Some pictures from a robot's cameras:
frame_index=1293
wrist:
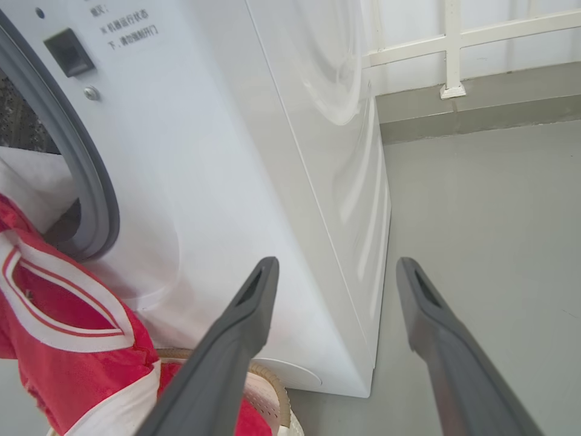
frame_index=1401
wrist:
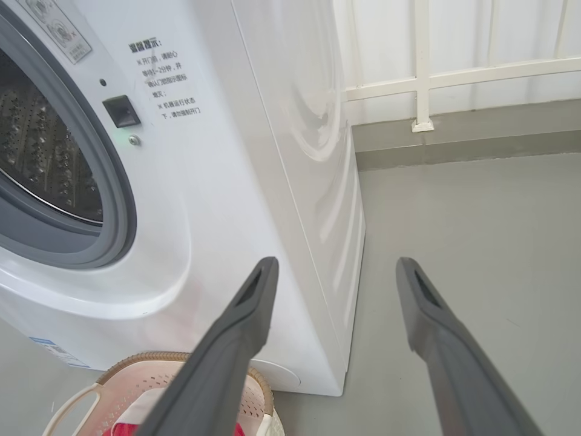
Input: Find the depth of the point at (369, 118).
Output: 120.1 centimetres, roughly.
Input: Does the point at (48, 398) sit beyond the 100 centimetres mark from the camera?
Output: no
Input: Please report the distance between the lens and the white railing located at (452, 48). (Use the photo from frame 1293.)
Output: Depth: 88.4 centimetres.
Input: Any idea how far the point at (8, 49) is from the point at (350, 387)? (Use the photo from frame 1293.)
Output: Somewhere around 45.2 centimetres.
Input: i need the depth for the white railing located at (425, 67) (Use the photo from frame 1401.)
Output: Approximately 96.4 centimetres.
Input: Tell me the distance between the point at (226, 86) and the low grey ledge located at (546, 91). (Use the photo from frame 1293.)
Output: That's roughly 105.1 centimetres.
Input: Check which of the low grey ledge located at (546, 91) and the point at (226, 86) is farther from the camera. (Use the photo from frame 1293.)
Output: I think the low grey ledge located at (546, 91).
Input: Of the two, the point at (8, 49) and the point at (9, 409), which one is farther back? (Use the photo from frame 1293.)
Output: The point at (9, 409) is further.
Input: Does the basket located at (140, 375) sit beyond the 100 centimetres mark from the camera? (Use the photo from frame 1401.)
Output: no
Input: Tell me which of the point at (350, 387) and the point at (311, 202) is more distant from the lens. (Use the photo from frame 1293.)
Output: It would be the point at (350, 387).
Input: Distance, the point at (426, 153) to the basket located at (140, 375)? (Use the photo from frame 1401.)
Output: Around 99.7 centimetres, point to point.
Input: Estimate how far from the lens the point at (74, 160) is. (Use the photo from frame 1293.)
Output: Roughly 25.0 centimetres.
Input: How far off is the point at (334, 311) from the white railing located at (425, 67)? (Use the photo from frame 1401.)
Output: Estimated: 91.0 centimetres.
